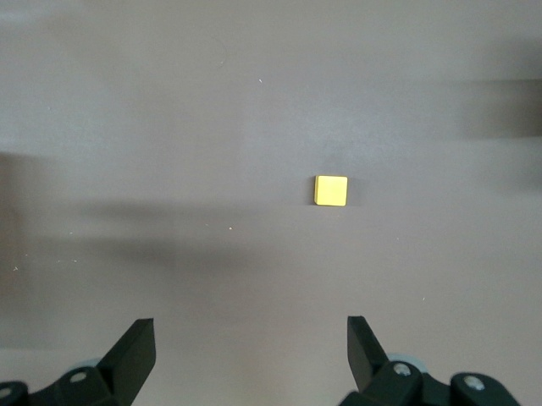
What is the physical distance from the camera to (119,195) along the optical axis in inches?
24.38

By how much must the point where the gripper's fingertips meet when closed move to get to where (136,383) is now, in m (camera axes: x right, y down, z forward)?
(-0.043, 0.011, -0.035)

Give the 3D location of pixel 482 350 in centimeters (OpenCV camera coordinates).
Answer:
(40.9, 28.6, 63.4)

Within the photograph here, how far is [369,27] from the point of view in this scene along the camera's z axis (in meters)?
0.574

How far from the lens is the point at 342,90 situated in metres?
0.588

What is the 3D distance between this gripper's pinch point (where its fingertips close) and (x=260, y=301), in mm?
489

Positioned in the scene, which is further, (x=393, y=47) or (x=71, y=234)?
(x=71, y=234)

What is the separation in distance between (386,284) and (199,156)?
0.429 m

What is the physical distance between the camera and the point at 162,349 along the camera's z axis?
2.138 ft

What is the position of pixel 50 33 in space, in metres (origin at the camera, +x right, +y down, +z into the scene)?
(-0.403, -0.310, 0.588)

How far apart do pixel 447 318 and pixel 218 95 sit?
60.7 centimetres

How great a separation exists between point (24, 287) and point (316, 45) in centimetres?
72.7

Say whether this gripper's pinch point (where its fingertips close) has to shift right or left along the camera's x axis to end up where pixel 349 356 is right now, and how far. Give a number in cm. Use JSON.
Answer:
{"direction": "right", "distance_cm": 4.9}

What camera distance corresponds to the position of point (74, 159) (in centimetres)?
61.3

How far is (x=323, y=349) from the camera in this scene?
642 millimetres

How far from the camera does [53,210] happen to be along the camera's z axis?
625mm

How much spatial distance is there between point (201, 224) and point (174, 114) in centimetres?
20.9

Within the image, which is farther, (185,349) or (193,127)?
(185,349)

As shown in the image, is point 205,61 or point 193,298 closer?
point 205,61

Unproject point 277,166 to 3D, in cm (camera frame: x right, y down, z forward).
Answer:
(0.8, -7.0, 60.6)

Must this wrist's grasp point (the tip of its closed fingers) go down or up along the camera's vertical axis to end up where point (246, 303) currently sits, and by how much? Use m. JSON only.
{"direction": "down", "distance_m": 0.133}

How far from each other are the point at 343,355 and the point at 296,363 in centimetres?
9.3

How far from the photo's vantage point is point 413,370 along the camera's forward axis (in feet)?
0.336

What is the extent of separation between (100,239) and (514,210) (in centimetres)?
78.4

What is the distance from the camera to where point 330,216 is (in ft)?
2.012
